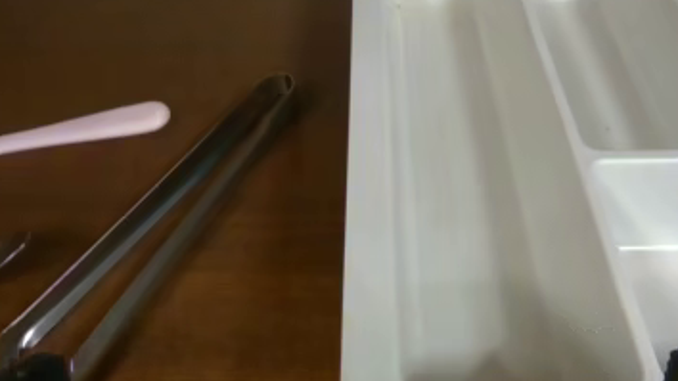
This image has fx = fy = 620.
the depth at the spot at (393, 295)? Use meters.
0.208

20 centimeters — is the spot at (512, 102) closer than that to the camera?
no

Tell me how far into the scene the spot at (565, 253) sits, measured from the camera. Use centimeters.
24.5

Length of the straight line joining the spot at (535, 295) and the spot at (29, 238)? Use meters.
0.230

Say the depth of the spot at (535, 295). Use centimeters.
25.9

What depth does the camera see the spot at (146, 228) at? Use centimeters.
29.2

